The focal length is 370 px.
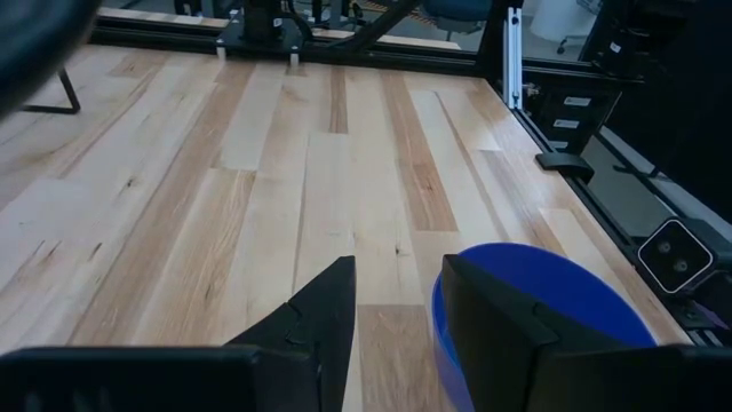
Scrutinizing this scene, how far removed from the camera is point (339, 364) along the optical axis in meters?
0.077

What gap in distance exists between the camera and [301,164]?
37.2 cm

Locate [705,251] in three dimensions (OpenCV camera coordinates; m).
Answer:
(0.230, 0.028, 0.251)

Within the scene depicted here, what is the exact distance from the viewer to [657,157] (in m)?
2.242

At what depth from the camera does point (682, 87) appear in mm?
2111

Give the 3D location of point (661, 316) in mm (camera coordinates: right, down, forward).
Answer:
(216, 79, 270)

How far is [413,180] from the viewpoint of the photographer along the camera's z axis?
37.2 cm

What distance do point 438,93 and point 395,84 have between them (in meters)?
0.066

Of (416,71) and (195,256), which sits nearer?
(195,256)

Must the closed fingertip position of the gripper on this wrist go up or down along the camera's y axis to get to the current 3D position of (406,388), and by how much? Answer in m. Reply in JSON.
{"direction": "down", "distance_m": 0.084}

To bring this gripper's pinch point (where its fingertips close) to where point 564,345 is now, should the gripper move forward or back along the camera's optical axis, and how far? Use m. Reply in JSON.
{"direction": "back", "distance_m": 0.051}

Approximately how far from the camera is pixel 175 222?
0.955ft

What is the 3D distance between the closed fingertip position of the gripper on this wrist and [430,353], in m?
0.145

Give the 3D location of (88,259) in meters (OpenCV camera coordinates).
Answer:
(-0.195, 0.034, 0.255)

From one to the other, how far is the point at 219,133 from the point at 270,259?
0.193 metres

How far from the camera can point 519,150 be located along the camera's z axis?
441 mm

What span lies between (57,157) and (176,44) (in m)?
0.303

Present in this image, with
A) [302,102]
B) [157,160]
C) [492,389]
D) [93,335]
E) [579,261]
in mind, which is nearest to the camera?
[492,389]

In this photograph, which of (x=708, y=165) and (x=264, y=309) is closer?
(x=264, y=309)

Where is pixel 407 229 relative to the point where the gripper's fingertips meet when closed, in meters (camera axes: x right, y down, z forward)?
(0.023, -0.002, 0.207)

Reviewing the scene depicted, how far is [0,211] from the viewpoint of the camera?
10.97 inches

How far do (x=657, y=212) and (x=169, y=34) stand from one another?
2.239m

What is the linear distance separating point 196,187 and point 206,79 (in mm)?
240

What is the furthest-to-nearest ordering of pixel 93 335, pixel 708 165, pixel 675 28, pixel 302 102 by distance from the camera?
pixel 708 165 → pixel 675 28 → pixel 302 102 → pixel 93 335

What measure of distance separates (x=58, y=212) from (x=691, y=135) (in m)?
2.738

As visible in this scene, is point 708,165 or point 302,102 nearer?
point 302,102

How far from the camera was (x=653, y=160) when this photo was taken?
7.442 ft
